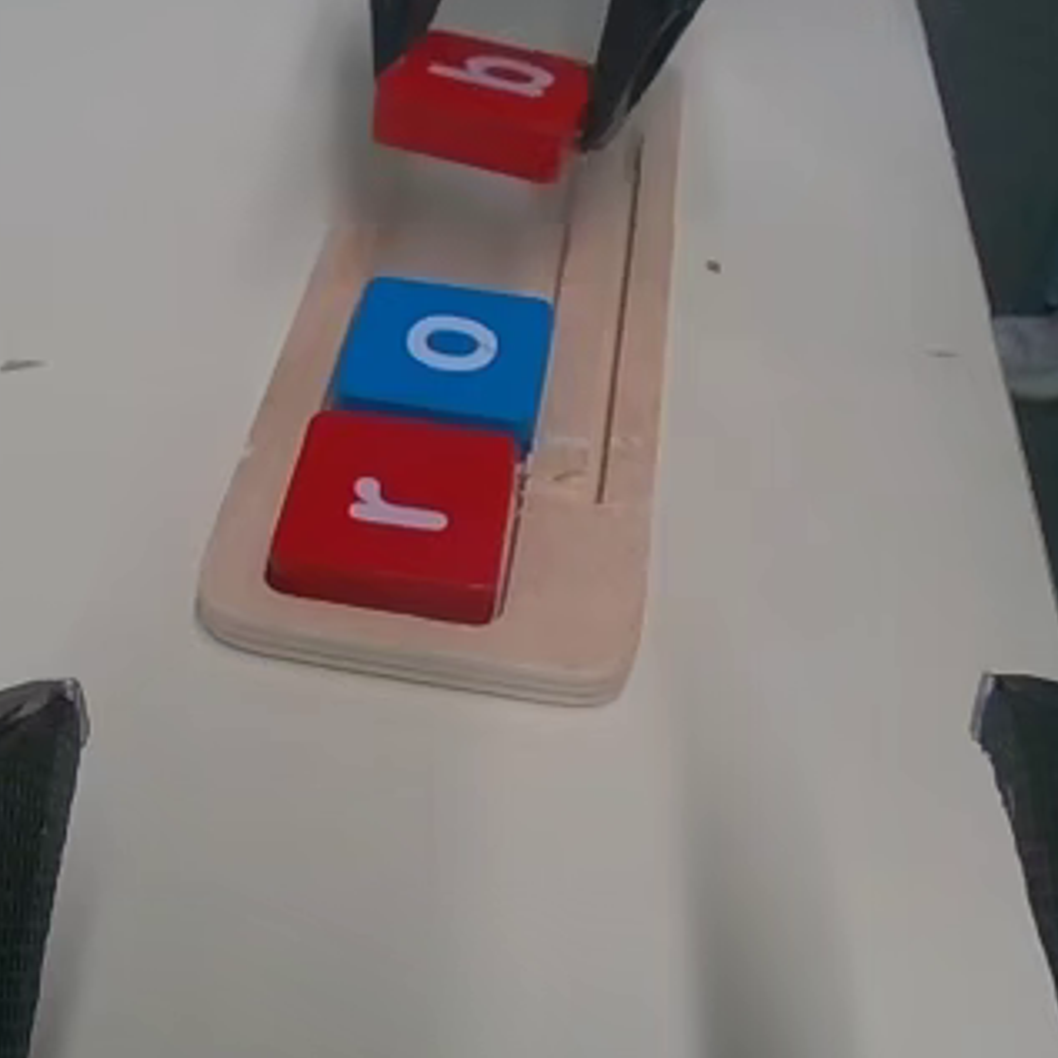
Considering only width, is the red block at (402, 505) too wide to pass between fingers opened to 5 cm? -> no
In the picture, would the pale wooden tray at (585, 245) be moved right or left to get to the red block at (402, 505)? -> left
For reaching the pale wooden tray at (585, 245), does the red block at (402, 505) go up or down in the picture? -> up
